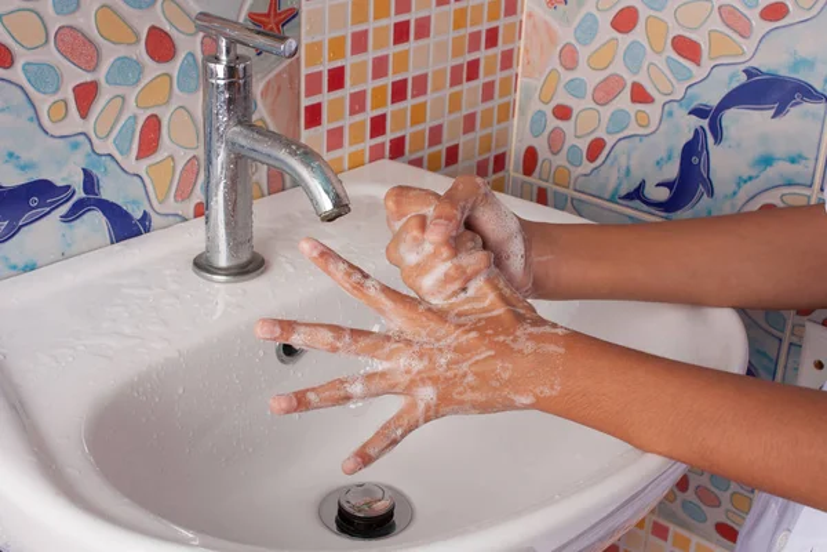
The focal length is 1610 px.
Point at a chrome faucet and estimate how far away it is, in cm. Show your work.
Location: (246, 148)
Endpoints: (240, 24), (254, 275)
Span in the image = √((254 - 240)² + (275 - 24)²) = 251 px
Physical span ≈ 17.0 cm
Depth = focal length × physical span / span in the image = 1610 × 17.0 / 251 = 109.0 cm
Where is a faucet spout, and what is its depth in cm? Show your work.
Location: (292, 166)
Endpoints: (235, 126), (349, 206)
Span in the image = √((349 - 235)² + (206 - 126)²) = 139 px
Physical span ≈ 9.1 cm
Depth = focal length × physical span / span in the image = 1610 × 9.1 / 139 = 105.4 cm
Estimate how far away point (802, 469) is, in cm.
90.8
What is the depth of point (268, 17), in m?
1.19
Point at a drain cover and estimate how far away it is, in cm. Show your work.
Location: (365, 511)
Endpoints: (319, 511), (412, 511)
Span in the image = 412 - 319 = 93 px
Physical span ≈ 6.4 cm
Depth = focal length × physical span / span in the image = 1610 × 6.4 / 93 = 110.8 cm
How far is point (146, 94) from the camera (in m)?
1.13
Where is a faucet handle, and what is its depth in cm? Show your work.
Location: (243, 36)
Endpoints: (196, 25), (297, 50)
Span in the image = √((297 - 196)² + (50 - 25)²) = 104 px
Physical span ≈ 6.8 cm
Depth = focal length × physical span / span in the image = 1610 × 6.8 / 104 = 105.3 cm
